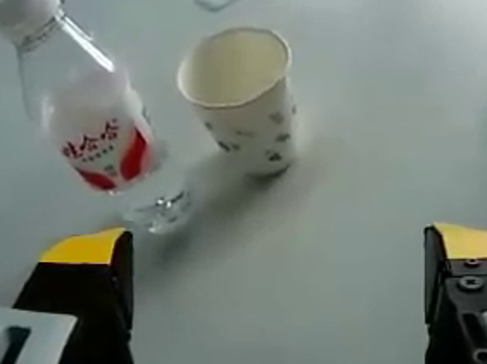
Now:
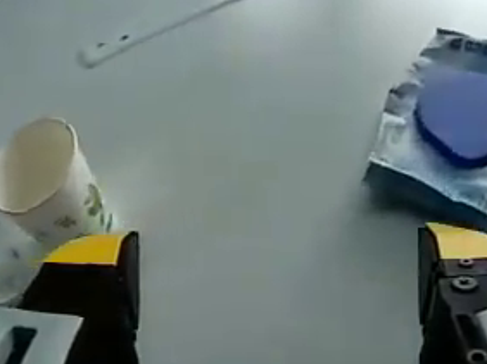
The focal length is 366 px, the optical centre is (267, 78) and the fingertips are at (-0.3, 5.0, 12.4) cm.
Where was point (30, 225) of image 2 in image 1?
[232, 124]
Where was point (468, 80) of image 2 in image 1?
out of view
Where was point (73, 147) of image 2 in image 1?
[283, 44]
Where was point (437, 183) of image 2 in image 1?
out of view
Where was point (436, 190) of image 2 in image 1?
out of view
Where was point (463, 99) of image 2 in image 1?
out of view
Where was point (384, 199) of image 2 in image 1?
out of view
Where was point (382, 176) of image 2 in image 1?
out of view
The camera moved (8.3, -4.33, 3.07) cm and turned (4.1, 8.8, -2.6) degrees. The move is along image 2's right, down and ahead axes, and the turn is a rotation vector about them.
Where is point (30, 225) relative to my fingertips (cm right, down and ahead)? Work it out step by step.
Same point in image 1: (232, 124)
Lens distortion: too large to triangulate
Estimated depth ≈ 15.4 cm
Right of the camera ≈ -12.7 cm
Down from the camera ≈ 7.8 cm
Offset = (right, down, depth) - fingertips = (-12.7, 7.8, 15.4) - (-0.3, 5.0, 12.4) = (-12.4, 2.8, 3.0) cm
Between the fingers? no
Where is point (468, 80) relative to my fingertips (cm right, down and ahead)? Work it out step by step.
Same point in image 1: out of view, so can't triangulate
Estimated depth ≈ 29.6 cm
Right of the camera ≈ 18.3 cm
Down from the camera ≈ 0.1 cm
Offset = (right, down, depth) - fingertips = (18.3, 0.1, 29.6) - (-0.3, 5.0, 12.4) = (18.6, -4.9, 17.2) cm
Between the fingers? no
